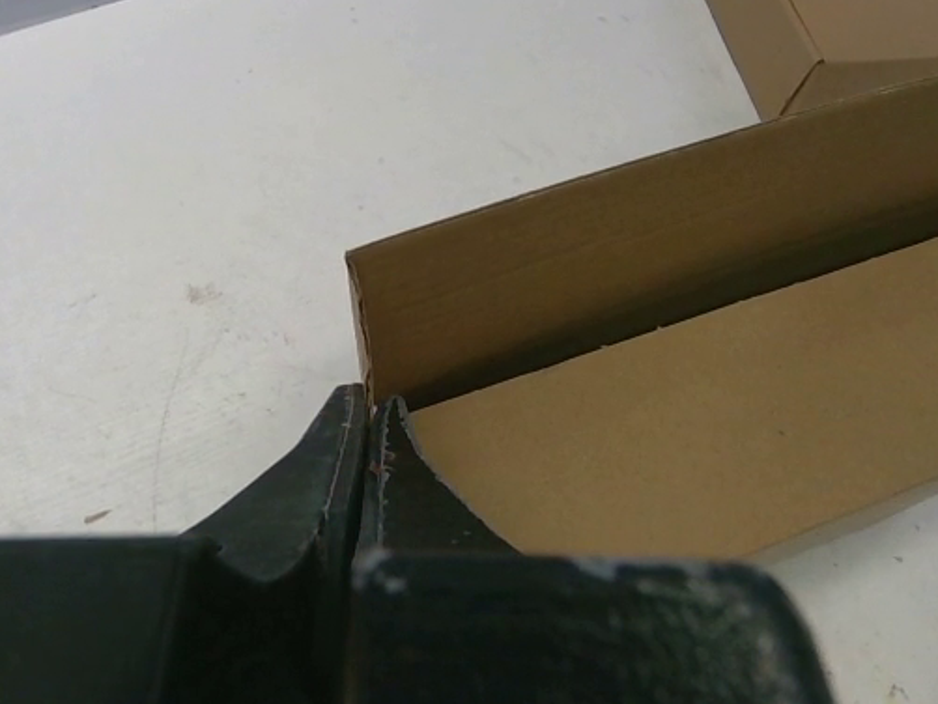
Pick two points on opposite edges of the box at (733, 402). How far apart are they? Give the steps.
Physical size ~ 9.9 cm
Opposite edges: (660, 156), (777, 550)
Size in pixels = sqrt((777 - 660)**2 + (550 - 156)**2) = 411 px
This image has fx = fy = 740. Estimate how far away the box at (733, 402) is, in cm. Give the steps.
Depth = focal length * physical size / size in pixels = 740 * 9.9 / 411 = 17.8 cm
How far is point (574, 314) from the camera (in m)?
0.185
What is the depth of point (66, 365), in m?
0.386
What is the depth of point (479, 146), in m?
0.469
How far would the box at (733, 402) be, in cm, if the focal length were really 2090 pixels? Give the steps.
Depth = focal length * physical size / size in pixels = 2090 * 9.9 / 411 = 50.3 cm
